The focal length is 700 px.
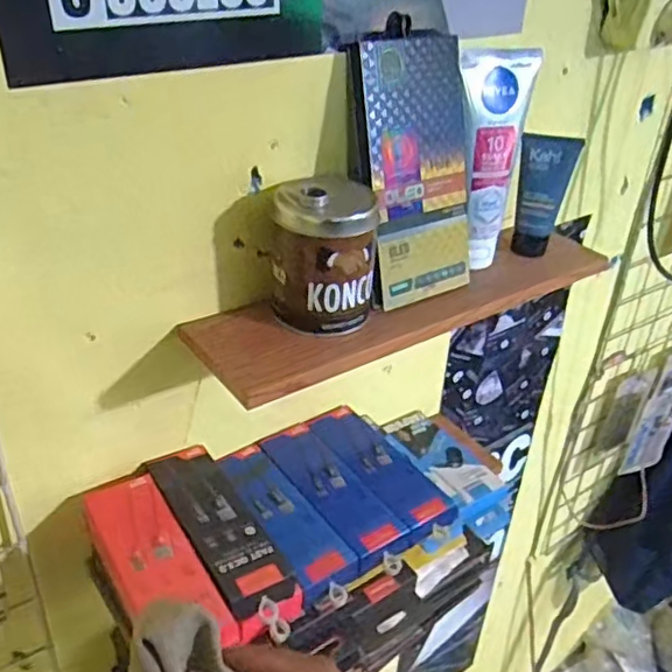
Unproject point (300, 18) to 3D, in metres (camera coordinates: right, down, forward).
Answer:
(-0.024, -0.211, 0.463)

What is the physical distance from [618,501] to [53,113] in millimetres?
1089

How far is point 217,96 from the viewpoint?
456 mm

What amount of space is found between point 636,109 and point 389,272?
416mm

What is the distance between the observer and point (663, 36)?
641 mm

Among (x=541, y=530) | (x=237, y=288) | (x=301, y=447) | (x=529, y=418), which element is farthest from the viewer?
(x=541, y=530)

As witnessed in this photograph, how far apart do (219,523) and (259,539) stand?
3.5 cm

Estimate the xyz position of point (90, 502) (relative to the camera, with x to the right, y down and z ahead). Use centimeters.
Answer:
(-18.1, 12.3, 51.5)

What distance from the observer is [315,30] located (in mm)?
473

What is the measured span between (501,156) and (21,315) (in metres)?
0.384

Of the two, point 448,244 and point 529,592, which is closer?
point 448,244

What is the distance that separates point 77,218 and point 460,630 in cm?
101.0

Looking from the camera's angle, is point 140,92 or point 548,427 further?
point 548,427

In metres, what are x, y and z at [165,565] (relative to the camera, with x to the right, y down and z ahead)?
(-0.115, 0.154, 0.469)

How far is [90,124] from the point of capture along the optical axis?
1.330 feet

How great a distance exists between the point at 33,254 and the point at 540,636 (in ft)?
3.899

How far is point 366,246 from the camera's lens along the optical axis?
0.488 metres

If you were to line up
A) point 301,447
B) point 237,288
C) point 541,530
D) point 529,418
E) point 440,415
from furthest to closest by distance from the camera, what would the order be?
point 541,530
point 529,418
point 440,415
point 301,447
point 237,288

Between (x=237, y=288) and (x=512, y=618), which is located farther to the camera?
(x=512, y=618)

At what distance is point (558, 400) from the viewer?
0.972m

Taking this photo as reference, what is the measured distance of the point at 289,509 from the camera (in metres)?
0.557

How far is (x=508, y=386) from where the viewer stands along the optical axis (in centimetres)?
85.6

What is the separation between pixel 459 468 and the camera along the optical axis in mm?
676
